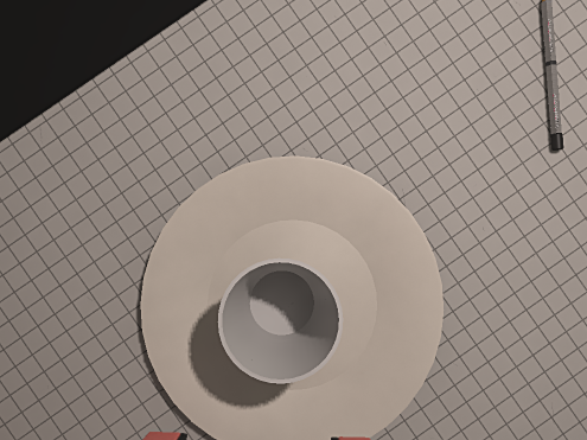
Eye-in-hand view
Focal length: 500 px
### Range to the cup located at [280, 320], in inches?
17.5 inches

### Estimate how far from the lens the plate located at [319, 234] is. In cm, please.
45.1 centimetres

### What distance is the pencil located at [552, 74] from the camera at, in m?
0.450 metres

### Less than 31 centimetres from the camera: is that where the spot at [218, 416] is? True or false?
false

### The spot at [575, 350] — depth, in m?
0.456 metres

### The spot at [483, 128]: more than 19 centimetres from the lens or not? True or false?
true

